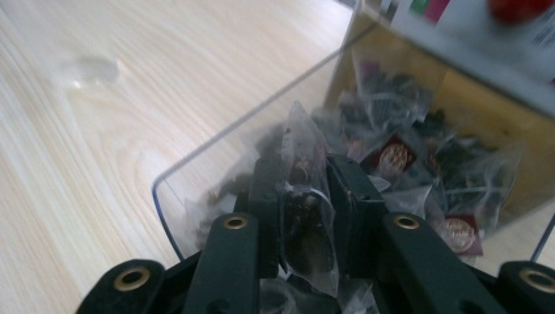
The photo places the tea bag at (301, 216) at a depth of 3.2in.
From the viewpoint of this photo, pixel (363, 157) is 5.4in away.
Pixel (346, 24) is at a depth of 14.1in.
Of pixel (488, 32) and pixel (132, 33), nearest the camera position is pixel (488, 32).
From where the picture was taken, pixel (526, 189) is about 5.7in away.
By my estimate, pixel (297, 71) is 11.1in from the camera.
